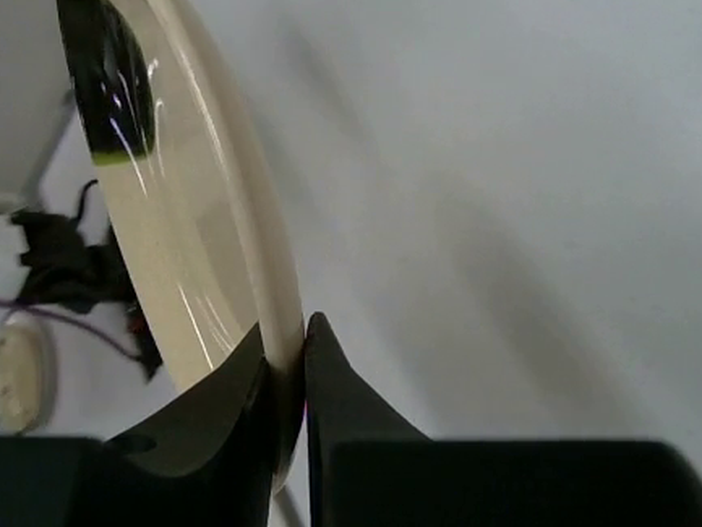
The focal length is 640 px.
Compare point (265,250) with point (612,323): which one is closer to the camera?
point (265,250)
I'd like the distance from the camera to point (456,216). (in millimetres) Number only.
431
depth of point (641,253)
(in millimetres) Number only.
351
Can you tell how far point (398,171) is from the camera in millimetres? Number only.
468
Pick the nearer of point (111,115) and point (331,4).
point (111,115)
